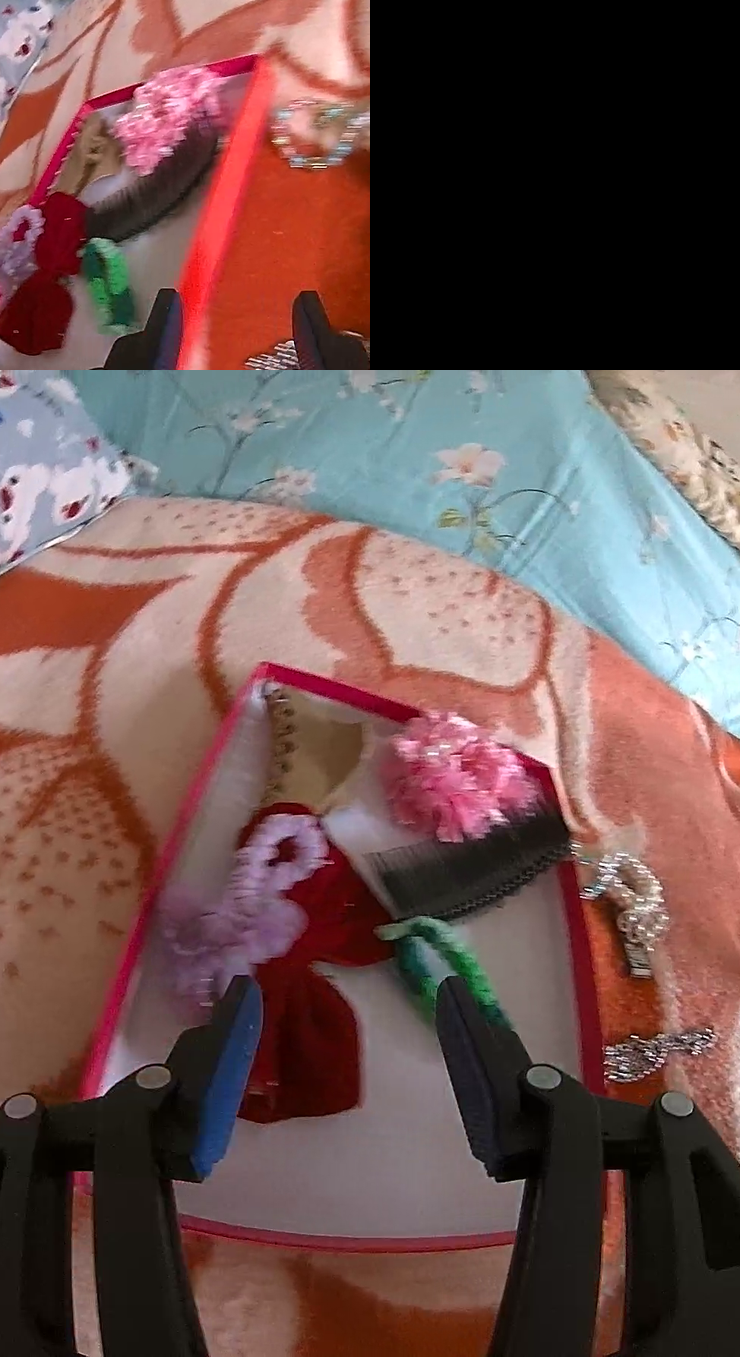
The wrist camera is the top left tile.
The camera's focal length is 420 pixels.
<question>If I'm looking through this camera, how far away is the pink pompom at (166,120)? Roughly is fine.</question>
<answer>30 cm</answer>
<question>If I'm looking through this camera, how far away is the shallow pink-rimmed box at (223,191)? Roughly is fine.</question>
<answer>24 cm</answer>
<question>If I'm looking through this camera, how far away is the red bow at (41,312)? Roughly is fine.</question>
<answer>29 cm</answer>
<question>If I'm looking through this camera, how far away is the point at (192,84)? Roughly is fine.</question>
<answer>30 cm</answer>
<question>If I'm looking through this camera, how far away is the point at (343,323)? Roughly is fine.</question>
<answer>19 cm</answer>
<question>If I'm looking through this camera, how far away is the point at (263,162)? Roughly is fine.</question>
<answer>27 cm</answer>
